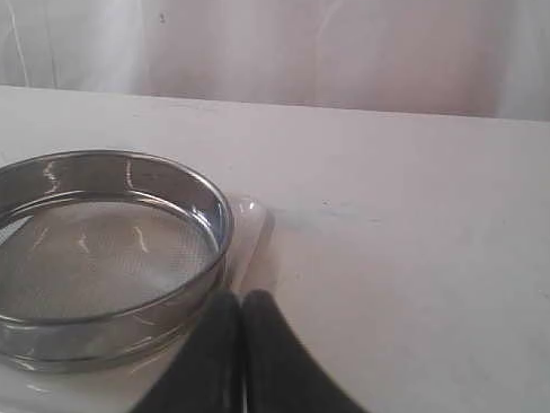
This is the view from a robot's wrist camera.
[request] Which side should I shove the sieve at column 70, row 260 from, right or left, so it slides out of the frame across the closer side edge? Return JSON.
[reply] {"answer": "right"}
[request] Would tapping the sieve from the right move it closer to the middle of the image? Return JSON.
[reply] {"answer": "no"}
